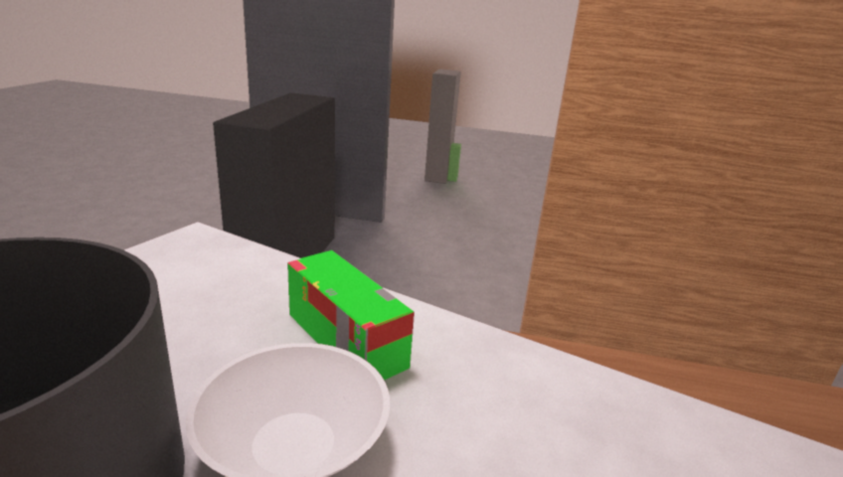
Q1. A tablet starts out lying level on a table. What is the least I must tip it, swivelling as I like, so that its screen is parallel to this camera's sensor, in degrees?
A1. 65

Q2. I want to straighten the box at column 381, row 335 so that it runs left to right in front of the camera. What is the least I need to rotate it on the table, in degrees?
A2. 51

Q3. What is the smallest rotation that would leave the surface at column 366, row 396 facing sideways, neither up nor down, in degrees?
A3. 41

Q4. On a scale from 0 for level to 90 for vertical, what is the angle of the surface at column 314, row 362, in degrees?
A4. 51

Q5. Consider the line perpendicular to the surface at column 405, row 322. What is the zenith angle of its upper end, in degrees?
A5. 90

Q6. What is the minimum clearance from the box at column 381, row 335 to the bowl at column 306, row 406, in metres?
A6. 0.008

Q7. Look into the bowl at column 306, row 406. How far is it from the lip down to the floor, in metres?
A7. 0.030

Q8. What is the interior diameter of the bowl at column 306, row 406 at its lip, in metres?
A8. 0.101

